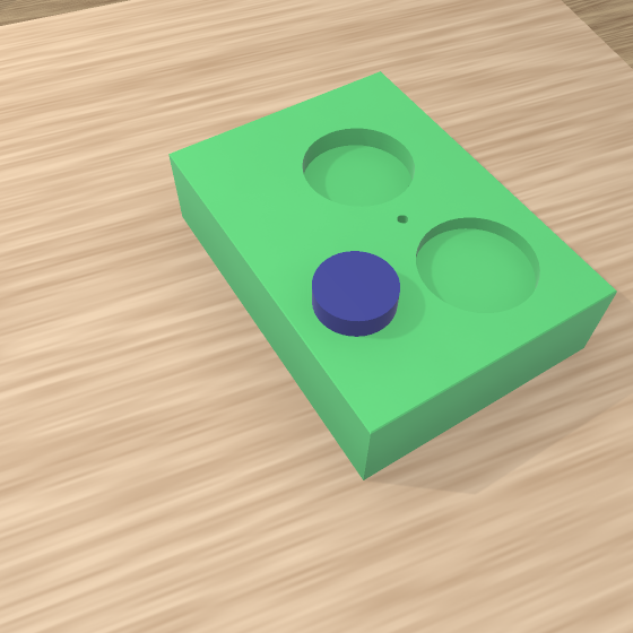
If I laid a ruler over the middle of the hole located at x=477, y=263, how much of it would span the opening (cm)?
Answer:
roughly 4.9 cm
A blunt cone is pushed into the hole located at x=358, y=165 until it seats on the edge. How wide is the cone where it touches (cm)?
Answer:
roughly 5.0 cm
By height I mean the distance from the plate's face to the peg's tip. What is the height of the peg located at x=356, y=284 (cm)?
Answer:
roughly 1.0 cm
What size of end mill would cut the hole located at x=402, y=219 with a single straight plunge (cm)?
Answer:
roughly 0.5 cm
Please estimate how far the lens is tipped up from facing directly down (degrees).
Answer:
roughly 35°
